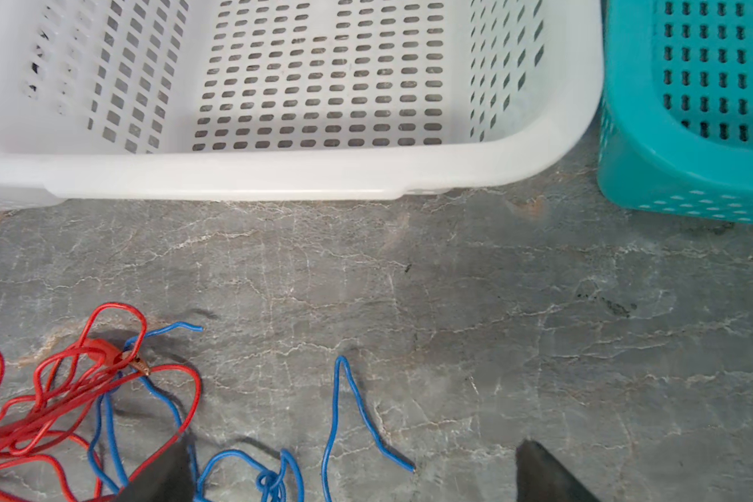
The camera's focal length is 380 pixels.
<question>Lateral shift needed to align the end effector with the perforated white basket at column 215, row 55? Round it. Tell me briefly.</question>
<answer>Close to 10 centimetres to the left.</answer>
<question>Sideways, where's the teal basket at column 748, row 120 compared to the fingertips? Round it. Tell me briefly.</question>
<answer>Looks like 21 centimetres to the right.</answer>
<question>How far does the hand need to go straight ahead to be even with the perforated white basket at column 215, row 55? Round it. Tell me briefly.</question>
<answer>I'd say 25 centimetres.</answer>
<question>Which vertical way does the arm shift, in its camera's picture, to aim straight at the teal basket at column 748, row 120? Tell me briefly.</question>
<answer>Go up to aim at the teal basket at column 748, row 120.</answer>
<question>How much should the hand move up or down, in its own frame, to line up with the perforated white basket at column 215, row 55? Round it. Tell me briefly.</question>
<answer>8 centimetres up in the tool frame.</answer>
